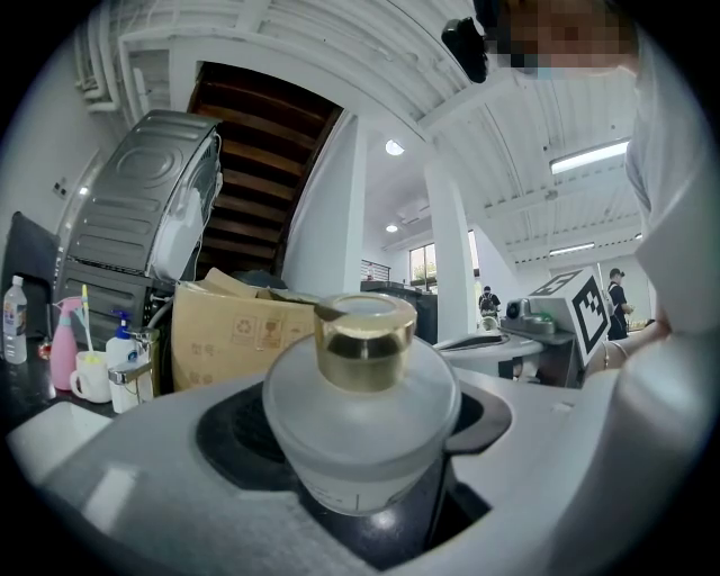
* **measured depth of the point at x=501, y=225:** 277.8cm.
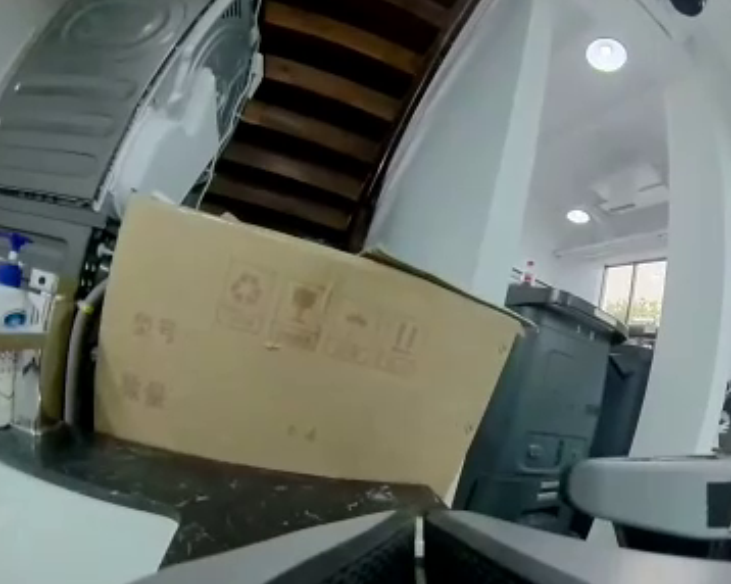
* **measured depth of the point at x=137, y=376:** 31.9cm.
